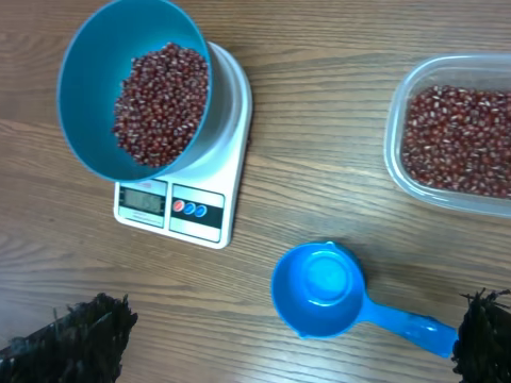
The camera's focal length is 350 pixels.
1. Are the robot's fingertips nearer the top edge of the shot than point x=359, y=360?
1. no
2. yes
2. yes
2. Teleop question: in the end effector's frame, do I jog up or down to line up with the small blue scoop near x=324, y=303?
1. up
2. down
2. down
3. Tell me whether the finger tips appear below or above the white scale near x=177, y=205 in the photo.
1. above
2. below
2. below
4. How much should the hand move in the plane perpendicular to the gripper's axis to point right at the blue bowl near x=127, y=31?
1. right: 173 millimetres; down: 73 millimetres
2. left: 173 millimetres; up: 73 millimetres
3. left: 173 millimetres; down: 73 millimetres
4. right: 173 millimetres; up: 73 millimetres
2. left: 173 millimetres; up: 73 millimetres
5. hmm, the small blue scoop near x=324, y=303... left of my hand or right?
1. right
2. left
1. right
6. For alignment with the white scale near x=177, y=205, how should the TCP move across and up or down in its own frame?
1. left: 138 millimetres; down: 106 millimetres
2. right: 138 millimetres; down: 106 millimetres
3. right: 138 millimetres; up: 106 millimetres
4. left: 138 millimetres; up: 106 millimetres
1. left: 138 millimetres; down: 106 millimetres
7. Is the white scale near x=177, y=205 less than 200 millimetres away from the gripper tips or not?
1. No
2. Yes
1. No
